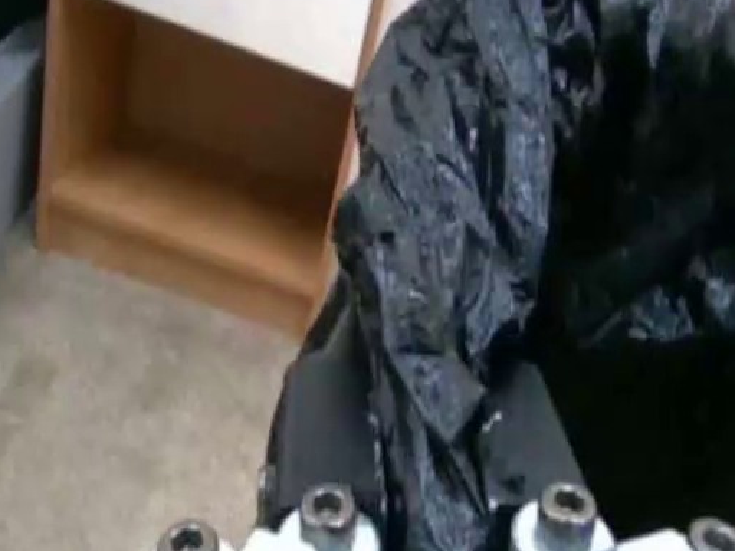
Question: Find the distance between the black bag at (656, 207) and the surface at (235, 114).
[A] 238 centimeters
[B] 108 centimeters
[C] 161 centimeters
Answer: B

Question: Depth reading at the black bag at (656, 207)?
[A] 11 centimeters
[B] 18 centimeters
[C] 7 centimeters
[D] 28 centimeters
Answer: B

Question: How much distance lies between the surface at (452, 282) and the surface at (360, 390), point to point, in centimeters? No need to be exact.
Answer: 2 centimeters

Question: So how far away from us is the surface at (49, 482) in this picture?
[A] 119 centimeters
[B] 66 centimeters
Answer: B

Question: What's the depth to the surface at (452, 282)?
[A] 49 centimeters
[B] 11 centimeters
[C] 24 centimeters
Answer: B

Question: How far away from the viewer does the surface at (9, 481) sit?
[A] 135 centimeters
[B] 64 centimeters
[C] 31 centimeters
Answer: B

Question: The surface at (276, 186) — depth?
[A] 118 centimeters
[B] 189 centimeters
Answer: A

